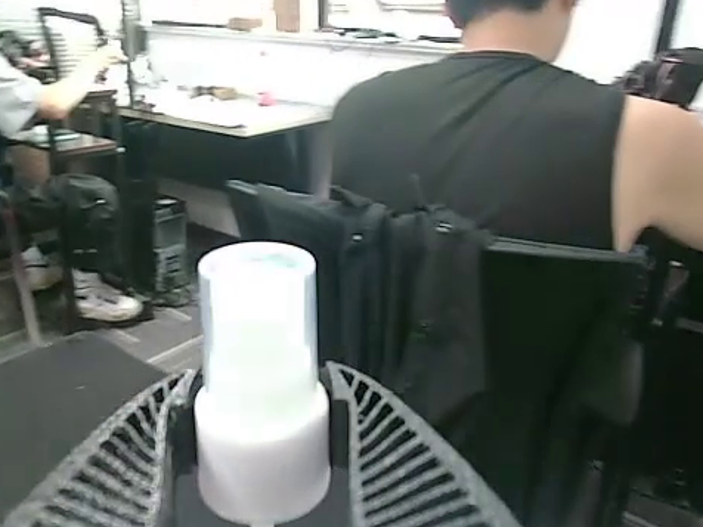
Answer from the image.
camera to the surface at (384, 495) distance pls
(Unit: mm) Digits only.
97

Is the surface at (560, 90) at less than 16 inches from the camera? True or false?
false

